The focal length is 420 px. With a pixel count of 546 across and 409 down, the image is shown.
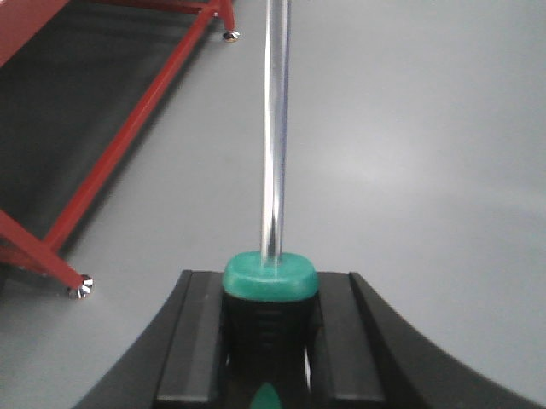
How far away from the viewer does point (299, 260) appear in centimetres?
11.4

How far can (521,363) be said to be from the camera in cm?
110.7

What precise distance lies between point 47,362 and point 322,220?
90.4 cm

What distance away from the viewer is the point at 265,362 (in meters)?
0.109

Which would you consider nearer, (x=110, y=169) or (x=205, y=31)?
(x=110, y=169)

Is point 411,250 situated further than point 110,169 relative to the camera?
No

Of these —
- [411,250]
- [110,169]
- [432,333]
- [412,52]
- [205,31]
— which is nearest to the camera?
[432,333]

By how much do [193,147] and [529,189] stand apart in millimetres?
1207

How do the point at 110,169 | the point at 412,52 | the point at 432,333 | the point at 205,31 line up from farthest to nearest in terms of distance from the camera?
the point at 205,31 → the point at 412,52 → the point at 110,169 → the point at 432,333

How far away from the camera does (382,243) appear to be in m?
1.346

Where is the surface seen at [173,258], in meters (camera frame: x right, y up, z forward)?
(-0.321, -0.219, 1.362)

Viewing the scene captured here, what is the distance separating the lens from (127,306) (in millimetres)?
1272

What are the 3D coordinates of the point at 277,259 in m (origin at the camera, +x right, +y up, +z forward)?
(0.001, -0.018, 0.111)

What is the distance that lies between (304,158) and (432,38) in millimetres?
943

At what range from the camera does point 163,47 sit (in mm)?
2079

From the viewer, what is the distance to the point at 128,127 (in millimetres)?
1624

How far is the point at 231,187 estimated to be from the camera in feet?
5.011

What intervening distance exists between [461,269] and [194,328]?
1.330 meters

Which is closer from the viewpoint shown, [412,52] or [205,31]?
[412,52]

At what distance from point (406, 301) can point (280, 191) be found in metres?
1.217

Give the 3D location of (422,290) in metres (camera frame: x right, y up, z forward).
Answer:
(0.433, -0.293, 1.242)

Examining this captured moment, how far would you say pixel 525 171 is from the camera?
58.60 inches

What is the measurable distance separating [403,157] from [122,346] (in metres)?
1.115
